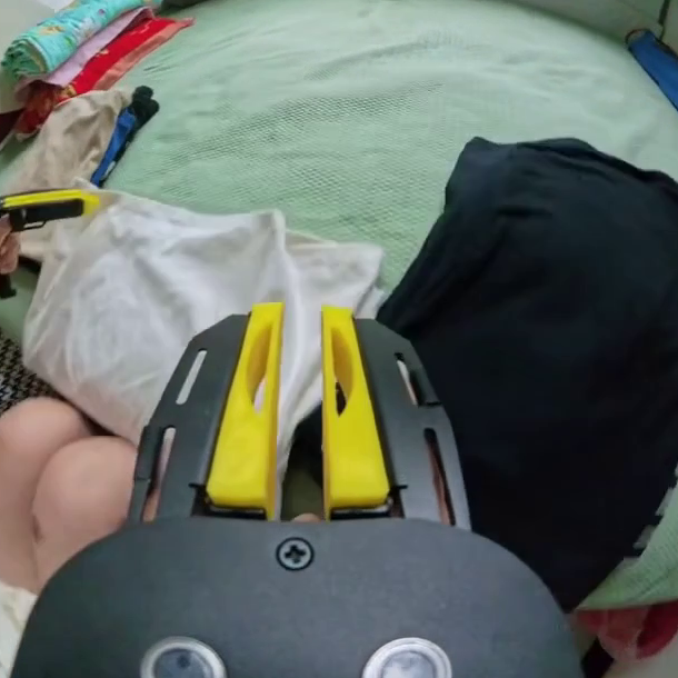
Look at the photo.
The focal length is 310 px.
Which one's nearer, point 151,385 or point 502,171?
point 502,171
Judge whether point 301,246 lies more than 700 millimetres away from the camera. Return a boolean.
false
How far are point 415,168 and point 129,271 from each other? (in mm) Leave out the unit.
380
